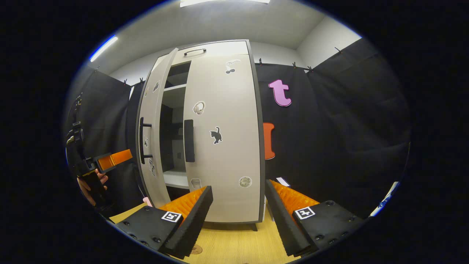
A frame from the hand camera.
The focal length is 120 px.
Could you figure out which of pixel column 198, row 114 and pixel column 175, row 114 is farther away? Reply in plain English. It would be pixel column 175, row 114.
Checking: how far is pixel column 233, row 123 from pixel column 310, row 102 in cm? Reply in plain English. Approximately 82.1 centimetres.
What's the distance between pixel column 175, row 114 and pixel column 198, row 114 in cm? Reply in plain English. I'd say 52.5 centimetres.
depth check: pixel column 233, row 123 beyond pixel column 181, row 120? no
